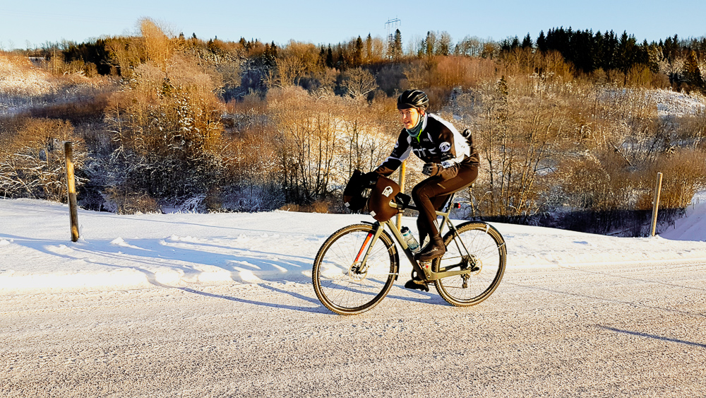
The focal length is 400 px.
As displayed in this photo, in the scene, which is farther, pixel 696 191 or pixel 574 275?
pixel 696 191

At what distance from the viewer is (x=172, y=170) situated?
29.6m

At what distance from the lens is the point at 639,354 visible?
3.26 metres

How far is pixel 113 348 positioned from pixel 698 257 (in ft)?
27.2

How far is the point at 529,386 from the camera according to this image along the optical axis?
2752mm

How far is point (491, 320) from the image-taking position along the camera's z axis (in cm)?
386

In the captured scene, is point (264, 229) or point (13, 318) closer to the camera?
point (13, 318)

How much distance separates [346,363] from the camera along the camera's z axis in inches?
117

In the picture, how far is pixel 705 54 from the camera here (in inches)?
2530

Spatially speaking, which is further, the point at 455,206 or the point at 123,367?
the point at 455,206

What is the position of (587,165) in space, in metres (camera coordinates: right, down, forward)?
(16.55, -2.34, 28.27)

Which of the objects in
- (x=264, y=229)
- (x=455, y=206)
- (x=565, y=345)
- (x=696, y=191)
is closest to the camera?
(x=565, y=345)

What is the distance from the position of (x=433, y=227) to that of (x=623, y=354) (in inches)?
72.7

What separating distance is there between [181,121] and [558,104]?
89.2ft

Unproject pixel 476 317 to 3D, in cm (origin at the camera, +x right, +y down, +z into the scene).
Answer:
(121, 116, 391)

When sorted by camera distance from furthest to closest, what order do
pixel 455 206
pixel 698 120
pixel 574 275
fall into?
pixel 698 120, pixel 574 275, pixel 455 206

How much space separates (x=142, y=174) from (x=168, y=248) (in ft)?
87.8

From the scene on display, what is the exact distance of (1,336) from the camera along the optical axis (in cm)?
316

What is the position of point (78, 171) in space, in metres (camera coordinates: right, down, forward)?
(-19.71, -1.98, 28.81)

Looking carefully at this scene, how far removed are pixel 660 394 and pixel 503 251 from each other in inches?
76.4

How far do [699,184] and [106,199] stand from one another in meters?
38.7

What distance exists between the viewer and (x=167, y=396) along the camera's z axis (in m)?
2.50

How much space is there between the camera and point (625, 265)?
6023 mm
